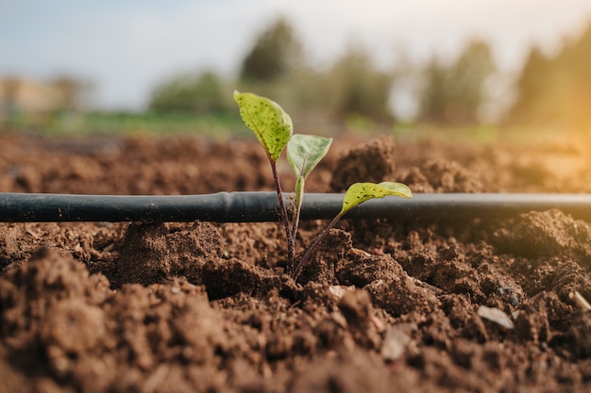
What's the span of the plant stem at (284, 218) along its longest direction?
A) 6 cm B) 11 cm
A
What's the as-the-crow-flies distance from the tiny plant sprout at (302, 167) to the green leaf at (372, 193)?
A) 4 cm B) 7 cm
A
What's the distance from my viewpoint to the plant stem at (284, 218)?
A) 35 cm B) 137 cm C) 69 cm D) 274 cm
A
